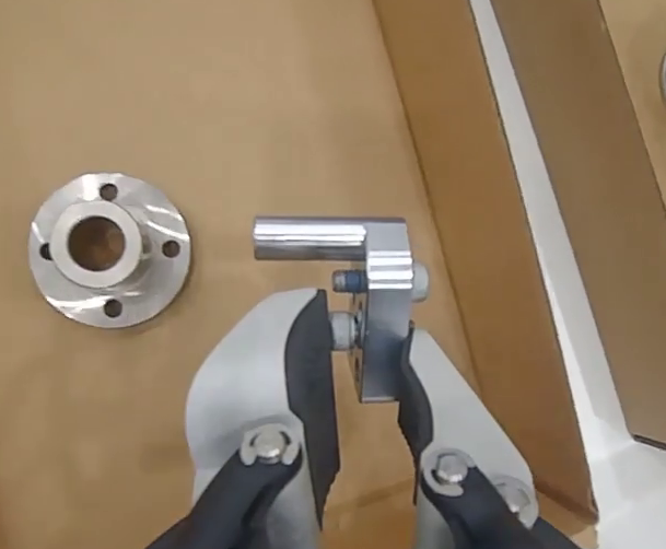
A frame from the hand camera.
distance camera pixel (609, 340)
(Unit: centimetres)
21.9 centimetres
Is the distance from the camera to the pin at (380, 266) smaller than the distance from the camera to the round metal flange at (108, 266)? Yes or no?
yes
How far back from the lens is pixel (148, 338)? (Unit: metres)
0.197 metres
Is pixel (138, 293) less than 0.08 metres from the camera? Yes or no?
no
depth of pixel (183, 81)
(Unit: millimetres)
211 millimetres
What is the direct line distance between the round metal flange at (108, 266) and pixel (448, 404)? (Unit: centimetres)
15.1 centimetres
